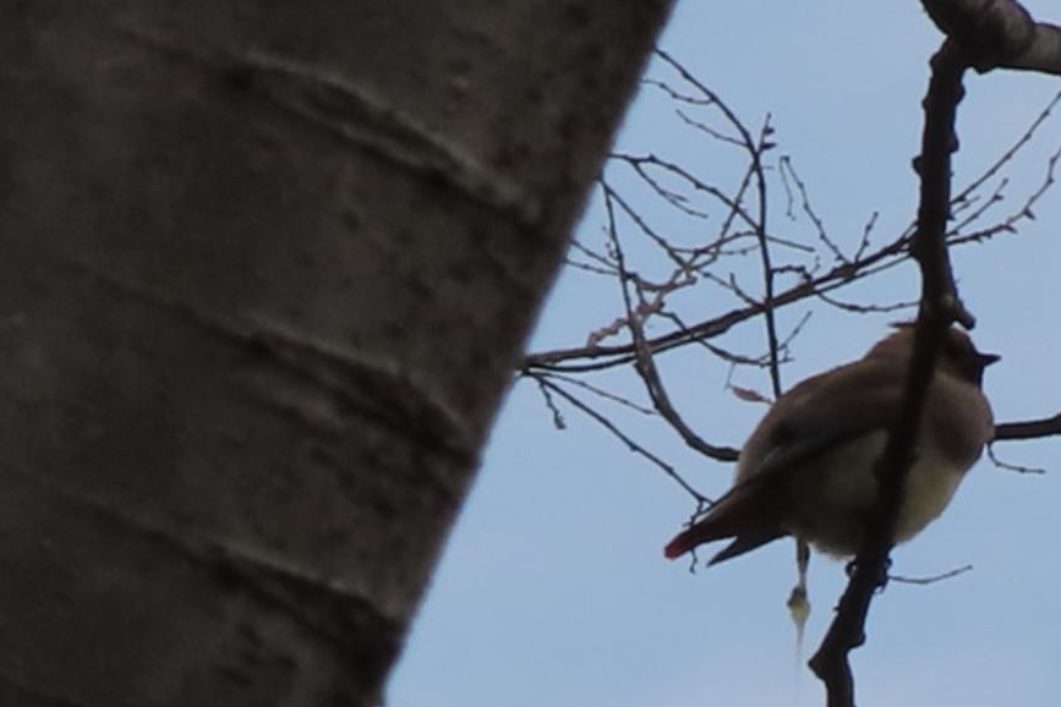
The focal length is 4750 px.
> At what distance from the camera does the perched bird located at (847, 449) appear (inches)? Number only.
74
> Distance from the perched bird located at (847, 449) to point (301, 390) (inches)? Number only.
39
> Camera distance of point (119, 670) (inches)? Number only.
35
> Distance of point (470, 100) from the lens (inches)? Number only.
35
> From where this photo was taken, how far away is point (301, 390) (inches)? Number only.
35
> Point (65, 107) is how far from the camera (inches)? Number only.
35
